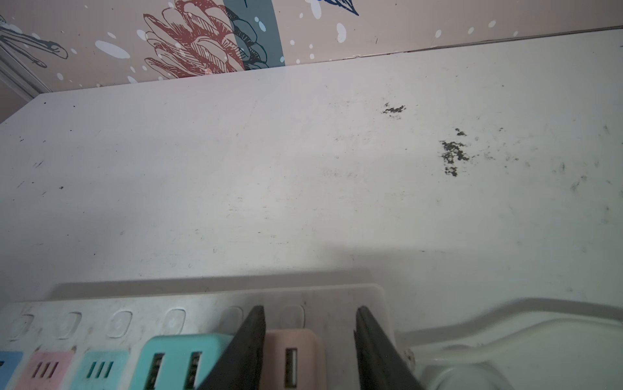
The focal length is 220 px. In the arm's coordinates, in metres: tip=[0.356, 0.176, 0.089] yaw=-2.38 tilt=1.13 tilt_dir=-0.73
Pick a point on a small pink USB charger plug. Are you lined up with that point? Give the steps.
Small pink USB charger plug: pixel (293, 357)
Going straight down, the gripper lands at: (322, 332)
Error right in the picture: about -0.007 m
Error up in the picture: about -0.013 m
Picture right, in the arm's axes = (cos(yaw), sin(yaw)) = (cos(-2.38), sin(-2.38)) = (-0.724, -0.690)
Picture up, in the arm's axes = (-sin(yaw), cos(yaw)) = (0.690, -0.724)
Move = error right * picture right + error up * picture up = -0.007 * (-0.724, -0.690) + (-0.013) * (0.690, -0.724) = (-0.004, 0.014) m
Target = tip + move = (0.356, 0.176) + (-0.004, 0.014) = (0.352, 0.190) m
Length of the move = sqrt((-0.004)^2 + 0.014^2) = 0.015 m
Lined up (within 0.02 m)? 0.015 < 0.02, so yes
